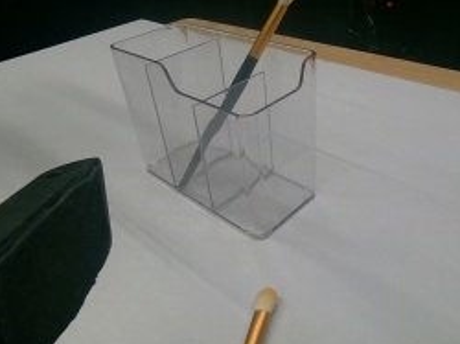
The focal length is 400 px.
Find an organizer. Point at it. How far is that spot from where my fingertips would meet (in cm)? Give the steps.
Where the fingertips would meet: pixel (295, 168), depth ≈ 11.2 cm
Organizer: pixel (230, 140), depth ≈ 21.0 cm
Ahead = object depth - fingertip depth = 21.0 - 11.2 = 9.8 cm
Right of the fingertips ≈ -2.6 cm
Down from the fingertips ≈ -0.9 cm
Straight-line distance = √(ahead² + right² + down²) = √(9.8² + (-2.6)² + (-0.9)²) = 10.2 cm
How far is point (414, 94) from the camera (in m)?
0.393
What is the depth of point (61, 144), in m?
0.360
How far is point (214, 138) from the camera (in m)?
0.221
